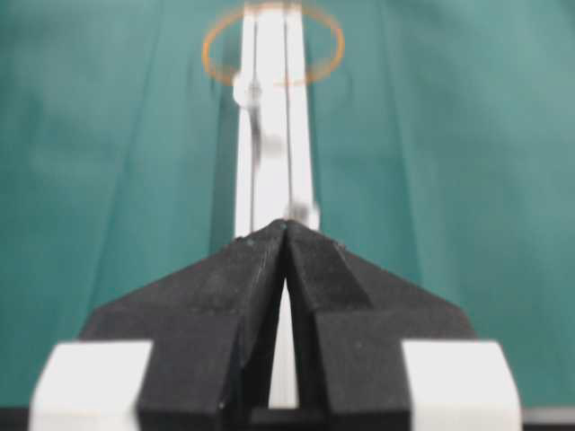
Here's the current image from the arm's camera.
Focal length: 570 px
1. Is it more than 30 centimeters from the camera to point x=74, y=215? Write 1 for yes and 0 for no.
1
2. is point x=163, y=218 more distant from the lens than point x=551, y=56
Write 1 for yes and 0 for no.
0
3. Range to point x=154, y=99?
56.6 centimeters
